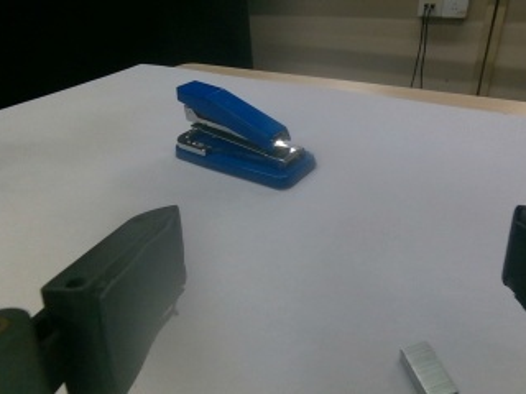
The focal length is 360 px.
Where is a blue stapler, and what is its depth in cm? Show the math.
Position in the image: (237, 143)
Endpoints: (230, 175), (252, 108)
Size in the image = √((252 - 230)² + (175 - 108)²) = 71 px
Physical size ≈ 5.8 cm
Distance = focal length · physical size / size in the image = 360 · 5.8 / 71 = 29.4 cm
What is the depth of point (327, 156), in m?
0.316
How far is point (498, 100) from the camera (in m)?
0.452
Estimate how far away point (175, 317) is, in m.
0.185
